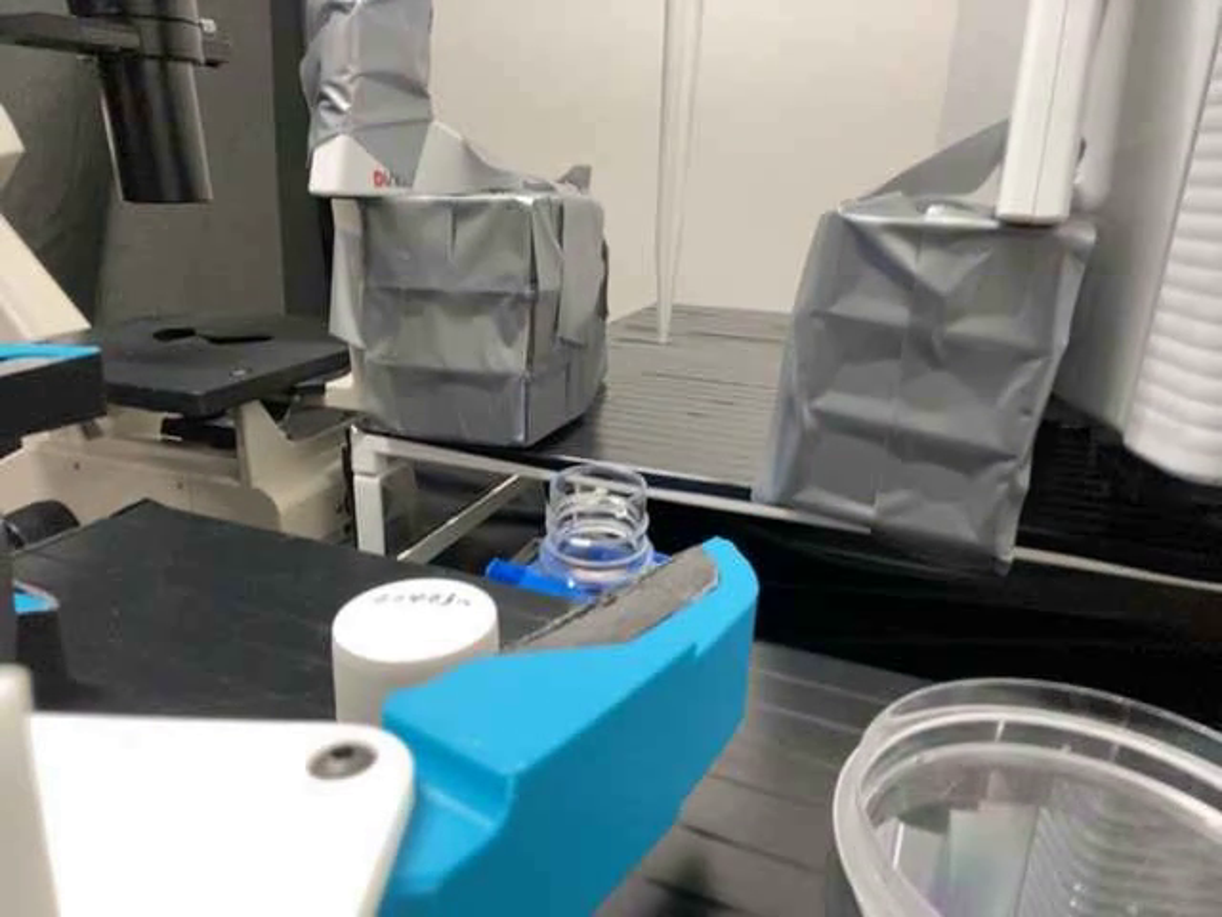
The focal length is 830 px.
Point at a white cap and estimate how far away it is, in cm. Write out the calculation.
Position in the image: (409, 629)
Edges: (334, 680), (481, 591)
Size in pixels = √((481 - 334)² + (680 - 591)²) = 172 px
True size ≈ 3.9 cm
Depth = focal length · true size / size in pixels = 830 · 3.9 / 172 = 18.8 cm
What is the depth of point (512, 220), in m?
0.36
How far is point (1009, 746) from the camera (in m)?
0.18
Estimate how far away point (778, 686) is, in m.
0.21
